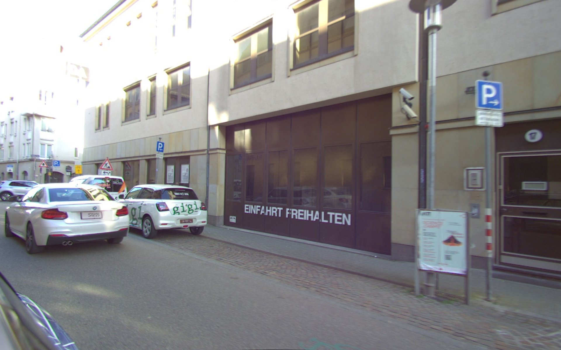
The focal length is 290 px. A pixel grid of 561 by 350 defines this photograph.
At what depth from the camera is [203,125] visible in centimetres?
1271

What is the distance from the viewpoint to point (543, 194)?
205 inches

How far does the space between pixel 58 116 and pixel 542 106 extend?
37.8 metres

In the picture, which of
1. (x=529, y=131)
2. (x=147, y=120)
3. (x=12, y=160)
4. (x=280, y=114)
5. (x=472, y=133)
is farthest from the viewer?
(x=12, y=160)

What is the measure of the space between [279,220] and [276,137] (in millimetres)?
2837

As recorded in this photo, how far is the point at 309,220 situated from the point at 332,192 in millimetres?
1175

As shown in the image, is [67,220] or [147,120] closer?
[67,220]

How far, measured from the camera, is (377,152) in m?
7.81

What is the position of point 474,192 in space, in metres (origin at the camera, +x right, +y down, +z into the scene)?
(3.99, 0.37, 5.85)

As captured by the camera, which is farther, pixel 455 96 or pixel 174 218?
pixel 174 218

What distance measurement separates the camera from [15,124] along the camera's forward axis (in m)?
31.8

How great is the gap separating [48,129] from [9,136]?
7.22 m

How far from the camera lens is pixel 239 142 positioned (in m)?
11.7

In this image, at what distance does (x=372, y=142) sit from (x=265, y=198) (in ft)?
14.3

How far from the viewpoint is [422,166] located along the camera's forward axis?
6.64 m

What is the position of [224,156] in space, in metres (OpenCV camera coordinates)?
(-2.15, -0.73, 12.19)

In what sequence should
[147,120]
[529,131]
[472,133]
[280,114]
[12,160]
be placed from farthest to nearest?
[12,160], [147,120], [280,114], [472,133], [529,131]

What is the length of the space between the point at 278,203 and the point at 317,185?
181cm

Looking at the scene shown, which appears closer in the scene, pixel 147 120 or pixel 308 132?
pixel 308 132

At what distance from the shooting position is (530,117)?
5151mm

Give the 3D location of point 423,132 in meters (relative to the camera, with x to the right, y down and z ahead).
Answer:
(3.39, -0.93, 6.70)

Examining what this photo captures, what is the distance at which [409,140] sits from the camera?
6.79 meters

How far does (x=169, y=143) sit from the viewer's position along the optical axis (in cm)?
1436
